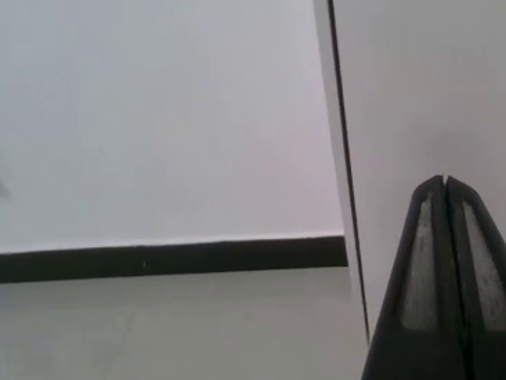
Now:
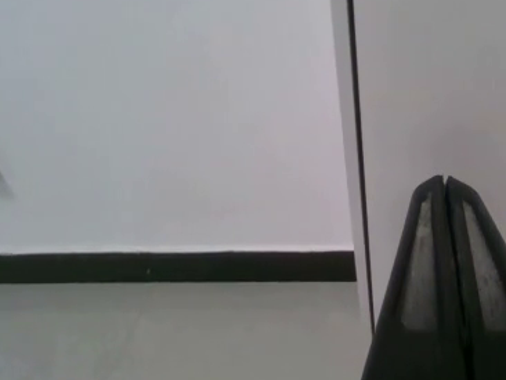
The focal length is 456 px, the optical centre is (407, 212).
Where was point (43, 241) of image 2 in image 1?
[39, 239]
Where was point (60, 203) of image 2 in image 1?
[55, 201]
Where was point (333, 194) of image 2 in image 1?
[322, 180]
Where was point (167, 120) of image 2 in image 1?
[158, 115]
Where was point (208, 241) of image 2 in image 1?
[201, 232]
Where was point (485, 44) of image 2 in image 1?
[452, 21]
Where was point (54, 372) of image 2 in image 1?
[58, 364]
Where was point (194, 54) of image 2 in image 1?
[182, 49]
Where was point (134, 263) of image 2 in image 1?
[130, 257]
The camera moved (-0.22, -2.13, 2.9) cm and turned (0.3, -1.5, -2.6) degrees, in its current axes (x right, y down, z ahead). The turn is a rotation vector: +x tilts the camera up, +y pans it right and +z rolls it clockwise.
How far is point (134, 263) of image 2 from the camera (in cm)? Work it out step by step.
Same point in image 1: (130, 257)
Lens distortion: small
Without the rotation = (130, 257) rotated by (-0.3, 1.5, 2.6) degrees = (144, 247)
Shift in y = 247 - 263 = -16 px
Pixels from centre = 247 - 212 = 35 px
Depth = (focal length * move down - pixels from centre * move ahead) / shift = (456 * (-2.13) - 35 * 2.9) / (-16) = (-971.28 - 101.5) / (-16) = -1072.78 / (-16) = 67.0 cm
